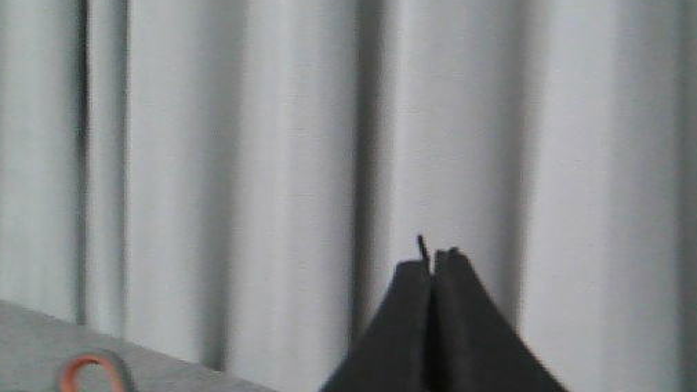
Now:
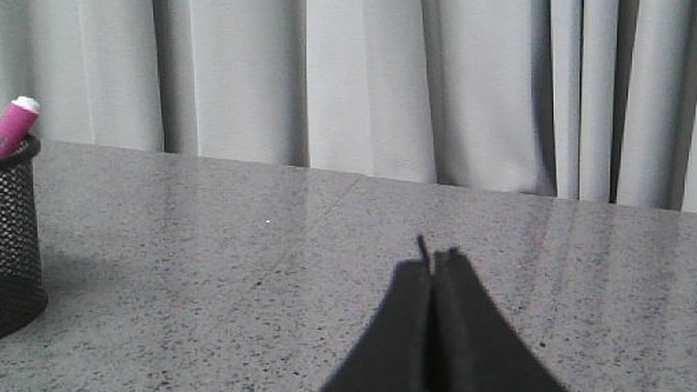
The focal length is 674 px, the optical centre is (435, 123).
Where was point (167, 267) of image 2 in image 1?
out of view
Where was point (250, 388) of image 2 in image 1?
out of view
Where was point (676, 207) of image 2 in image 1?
out of view
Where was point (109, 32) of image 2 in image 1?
[308, 272]
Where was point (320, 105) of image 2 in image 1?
hidden
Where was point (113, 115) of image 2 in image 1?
[303, 361]
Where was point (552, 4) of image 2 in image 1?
out of view
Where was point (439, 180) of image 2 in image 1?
out of view
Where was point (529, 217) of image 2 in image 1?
out of view
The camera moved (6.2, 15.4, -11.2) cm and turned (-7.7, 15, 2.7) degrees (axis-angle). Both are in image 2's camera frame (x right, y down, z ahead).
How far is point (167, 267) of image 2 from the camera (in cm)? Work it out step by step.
Same point in image 1: out of view, so can't triangulate
Estimated depth ~ 44.8 cm
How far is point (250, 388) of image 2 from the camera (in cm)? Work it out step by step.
Same point in image 1: out of view, so can't triangulate
Estimated depth ~ 32.8 cm
